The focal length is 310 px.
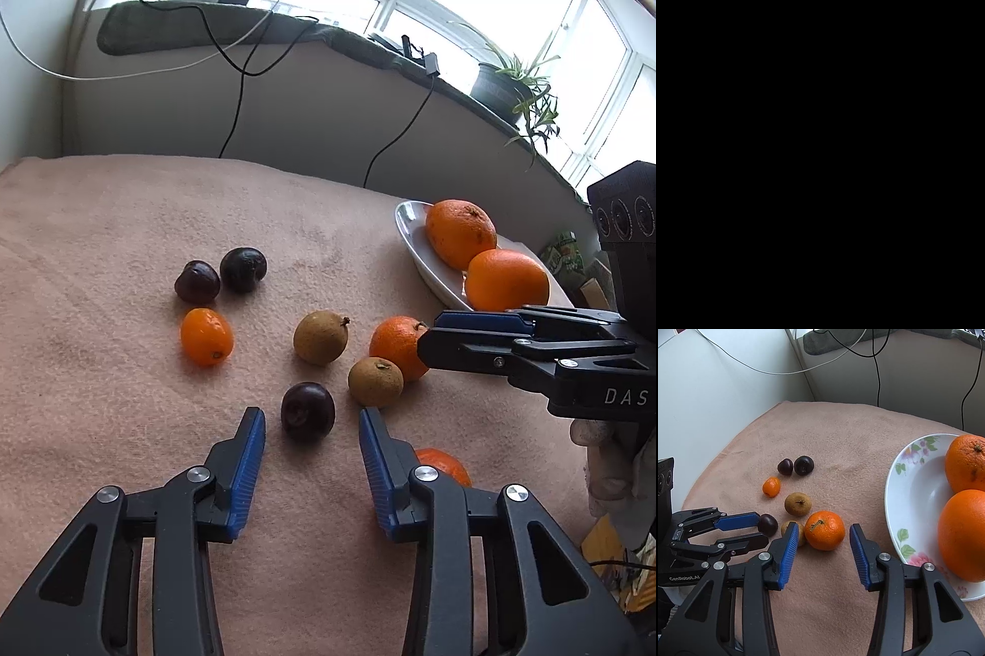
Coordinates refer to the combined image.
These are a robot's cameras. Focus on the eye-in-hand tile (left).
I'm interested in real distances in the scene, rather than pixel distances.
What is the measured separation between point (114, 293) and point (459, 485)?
175 millimetres

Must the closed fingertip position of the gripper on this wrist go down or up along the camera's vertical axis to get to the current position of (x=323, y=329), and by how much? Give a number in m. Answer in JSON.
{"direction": "up", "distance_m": 0.037}

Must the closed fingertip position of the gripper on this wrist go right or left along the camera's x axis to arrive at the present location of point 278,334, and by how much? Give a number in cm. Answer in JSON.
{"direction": "left", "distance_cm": 2.0}

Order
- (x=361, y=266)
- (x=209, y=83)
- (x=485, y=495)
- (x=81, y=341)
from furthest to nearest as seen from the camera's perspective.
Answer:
(x=209, y=83)
(x=361, y=266)
(x=81, y=341)
(x=485, y=495)

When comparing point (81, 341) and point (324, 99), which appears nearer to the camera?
point (81, 341)

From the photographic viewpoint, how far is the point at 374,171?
477mm

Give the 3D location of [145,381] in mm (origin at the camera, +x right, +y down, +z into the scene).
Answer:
(-80, 23, 117)

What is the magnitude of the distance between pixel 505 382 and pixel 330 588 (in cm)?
18.8

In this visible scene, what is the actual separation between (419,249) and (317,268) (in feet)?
0.373

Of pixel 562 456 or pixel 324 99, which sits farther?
pixel 324 99

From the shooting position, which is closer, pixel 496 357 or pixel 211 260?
pixel 496 357

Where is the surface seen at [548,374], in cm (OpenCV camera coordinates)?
(8.1, 1.6, 9.1)

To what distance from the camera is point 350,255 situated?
235 millimetres

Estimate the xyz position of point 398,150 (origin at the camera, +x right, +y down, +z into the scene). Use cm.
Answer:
(12.2, -30.0, 45.4)

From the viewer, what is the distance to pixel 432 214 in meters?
0.264

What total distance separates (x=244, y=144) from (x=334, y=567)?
47.6cm

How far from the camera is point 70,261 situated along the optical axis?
13.6 cm

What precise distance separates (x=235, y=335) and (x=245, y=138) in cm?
36.1

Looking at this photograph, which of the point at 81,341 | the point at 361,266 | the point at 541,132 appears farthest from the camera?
the point at 541,132

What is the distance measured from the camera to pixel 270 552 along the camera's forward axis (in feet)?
0.303

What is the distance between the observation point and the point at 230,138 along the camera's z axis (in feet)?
1.203

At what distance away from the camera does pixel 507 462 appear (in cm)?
15.9

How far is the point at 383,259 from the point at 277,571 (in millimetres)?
228

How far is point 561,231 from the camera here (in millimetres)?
730

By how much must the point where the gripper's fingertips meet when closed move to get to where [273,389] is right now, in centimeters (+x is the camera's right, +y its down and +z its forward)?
(-1.8, -0.9, 1.1)

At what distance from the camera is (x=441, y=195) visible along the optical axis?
552mm

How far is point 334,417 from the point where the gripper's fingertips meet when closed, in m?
0.010
